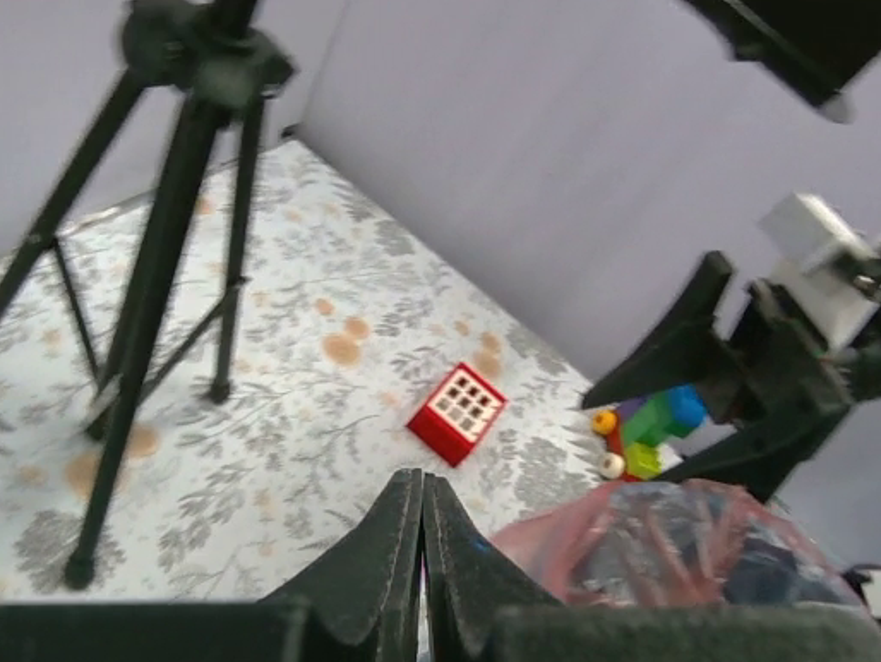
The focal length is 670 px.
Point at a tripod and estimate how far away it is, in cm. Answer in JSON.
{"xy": [196, 48], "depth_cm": 25.3}
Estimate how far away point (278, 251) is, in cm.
69.7
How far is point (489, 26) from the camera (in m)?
0.716
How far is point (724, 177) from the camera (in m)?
0.706
